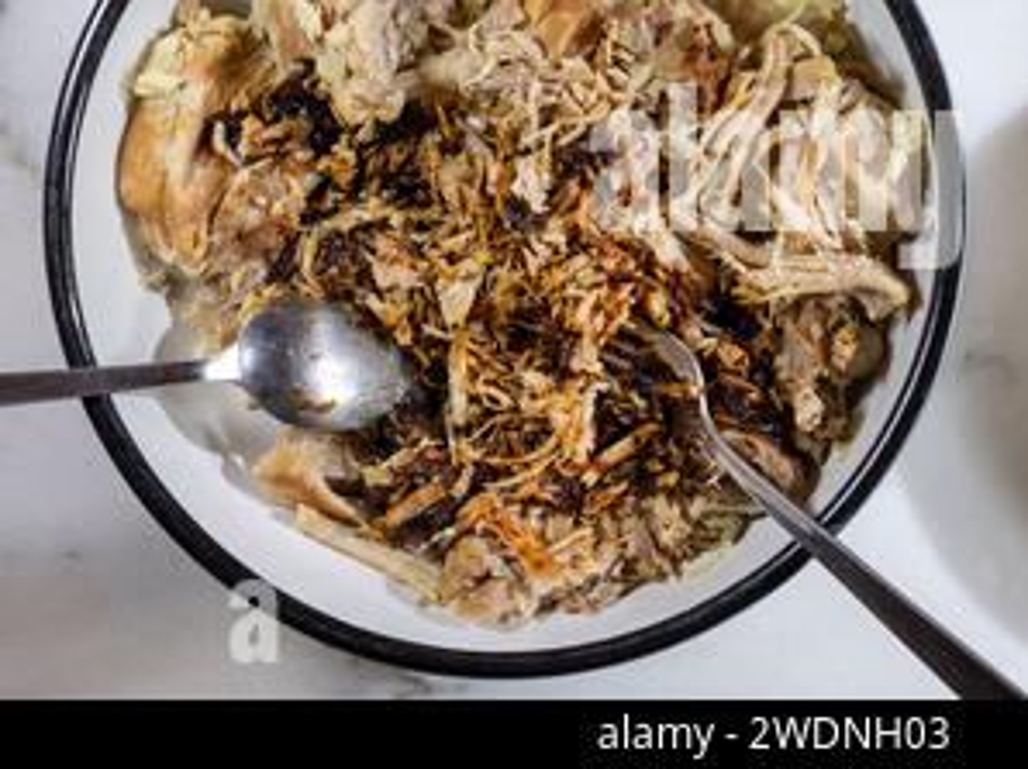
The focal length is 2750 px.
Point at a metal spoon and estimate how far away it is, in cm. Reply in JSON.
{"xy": [836, 553], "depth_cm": 81.5}
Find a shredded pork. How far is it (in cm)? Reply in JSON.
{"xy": [529, 215], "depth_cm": 85.4}
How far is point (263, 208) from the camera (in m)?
0.87
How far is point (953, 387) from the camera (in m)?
0.92
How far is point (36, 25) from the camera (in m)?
0.92
